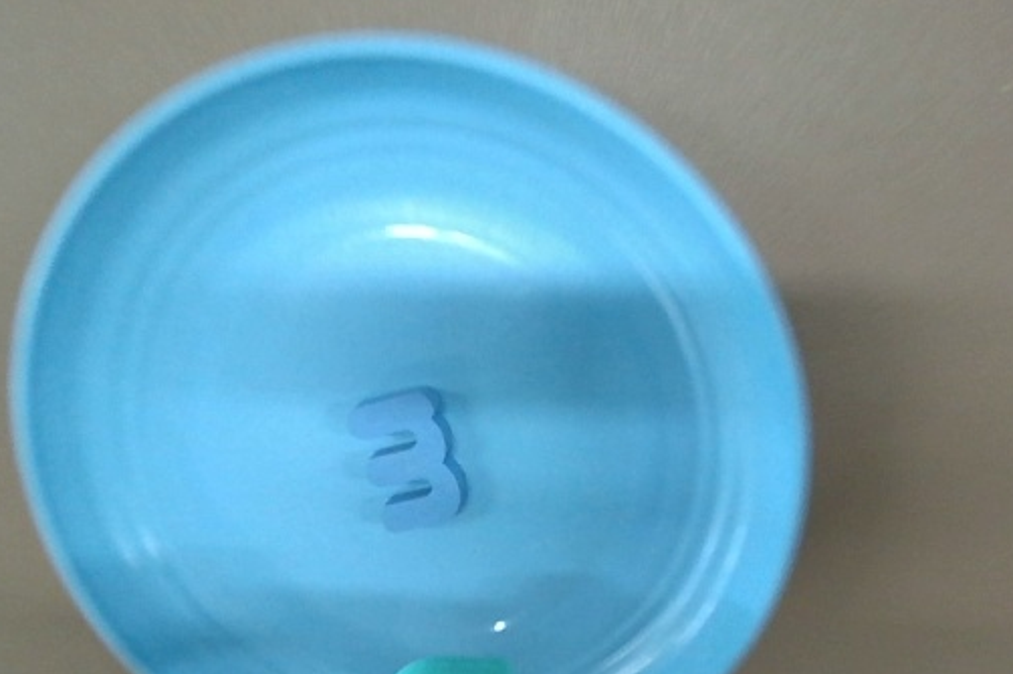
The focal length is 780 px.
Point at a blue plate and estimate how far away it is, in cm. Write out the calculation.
Position in the image: (128, 307)
Endpoints: (10, 402), (803, 414)
Size in pixels = sqrt((803 - 10)**2 + (414 - 402)**2) = 793 px
Physical size ~ 19.4 cm
Depth = focal length * physical size / size in pixels = 780 * 19.4 / 793 = 19.1 cm
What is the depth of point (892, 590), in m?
0.22
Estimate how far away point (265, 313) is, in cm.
20.4
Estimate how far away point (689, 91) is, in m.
0.18
